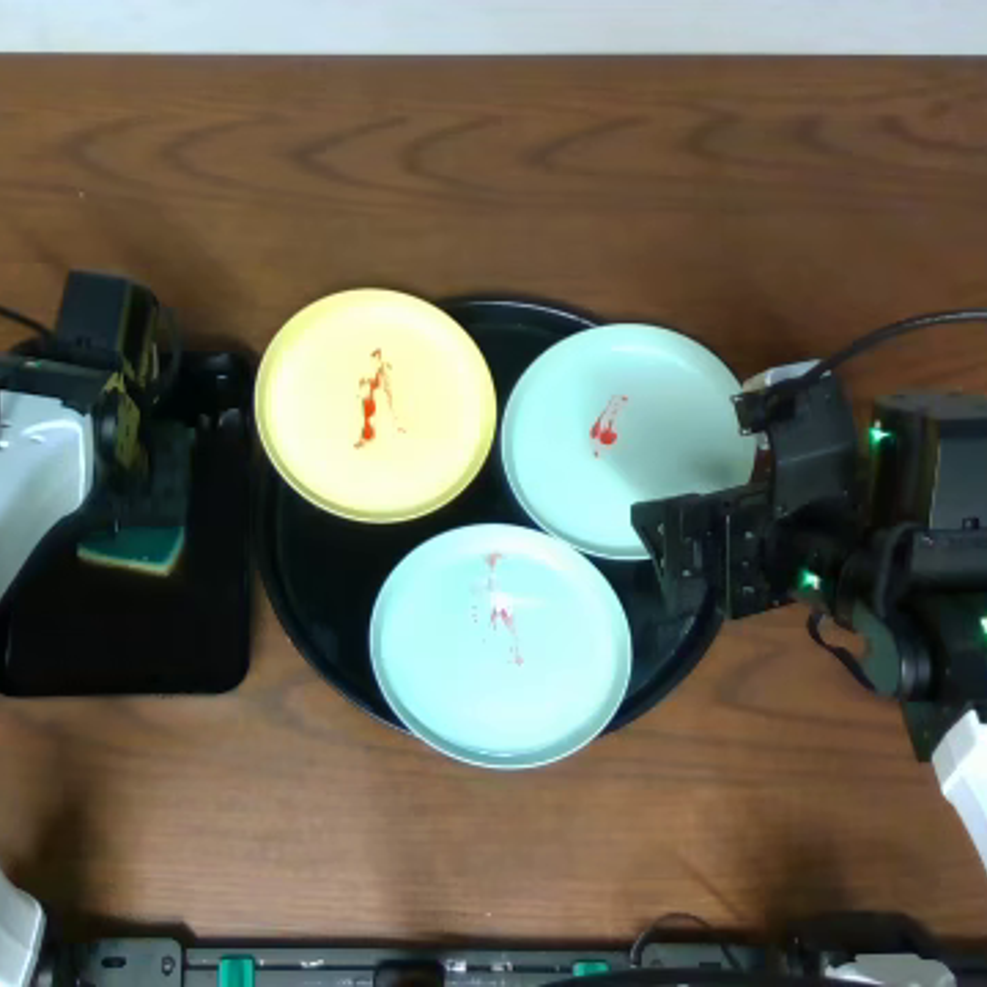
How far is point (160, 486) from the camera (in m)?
0.83
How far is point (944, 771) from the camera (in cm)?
53.3
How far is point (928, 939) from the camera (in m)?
0.69
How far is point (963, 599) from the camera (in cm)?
54.3
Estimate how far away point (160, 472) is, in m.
0.83
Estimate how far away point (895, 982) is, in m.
0.65
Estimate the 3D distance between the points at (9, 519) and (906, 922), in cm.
54.4
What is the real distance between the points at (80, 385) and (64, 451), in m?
0.05
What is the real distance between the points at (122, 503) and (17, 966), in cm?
28.2
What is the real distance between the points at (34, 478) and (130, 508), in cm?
24.1
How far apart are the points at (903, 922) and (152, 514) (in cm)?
51.1
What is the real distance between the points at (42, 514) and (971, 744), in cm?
42.0
